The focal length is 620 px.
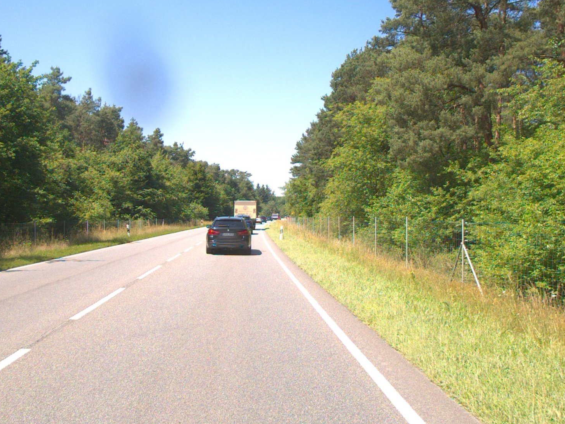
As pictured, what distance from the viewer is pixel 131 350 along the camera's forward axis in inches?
276

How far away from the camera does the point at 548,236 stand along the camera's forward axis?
626 inches

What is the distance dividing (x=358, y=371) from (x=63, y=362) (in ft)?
9.99

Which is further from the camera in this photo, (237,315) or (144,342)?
(237,315)

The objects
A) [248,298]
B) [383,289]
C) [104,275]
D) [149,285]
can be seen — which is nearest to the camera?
[248,298]

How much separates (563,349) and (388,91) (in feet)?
84.3

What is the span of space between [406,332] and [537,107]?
1787cm

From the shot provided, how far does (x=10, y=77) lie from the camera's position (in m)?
30.6

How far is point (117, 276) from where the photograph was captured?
15.5 metres

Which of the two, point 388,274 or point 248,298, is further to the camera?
point 388,274

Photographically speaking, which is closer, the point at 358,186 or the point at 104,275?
the point at 104,275

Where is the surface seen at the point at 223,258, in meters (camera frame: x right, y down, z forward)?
(-2.18, 1.63, 22.91)

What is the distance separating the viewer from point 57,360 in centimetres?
644

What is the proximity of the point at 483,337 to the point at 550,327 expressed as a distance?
3.11 feet

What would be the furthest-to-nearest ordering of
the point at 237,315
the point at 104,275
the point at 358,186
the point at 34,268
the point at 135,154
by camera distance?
the point at 135,154 > the point at 358,186 > the point at 34,268 > the point at 104,275 > the point at 237,315

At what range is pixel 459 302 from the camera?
11.0 meters

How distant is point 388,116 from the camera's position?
3225 cm

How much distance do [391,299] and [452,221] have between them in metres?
19.1

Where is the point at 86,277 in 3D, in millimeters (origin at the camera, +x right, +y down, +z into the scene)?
(-4776, 1533, 14987)

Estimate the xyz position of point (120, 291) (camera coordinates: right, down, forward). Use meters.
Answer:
(-3.24, 1.52, 12.33)

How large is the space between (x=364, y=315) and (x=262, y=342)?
2577 millimetres

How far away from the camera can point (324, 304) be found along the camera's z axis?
11.0 meters

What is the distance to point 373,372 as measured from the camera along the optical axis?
6269mm
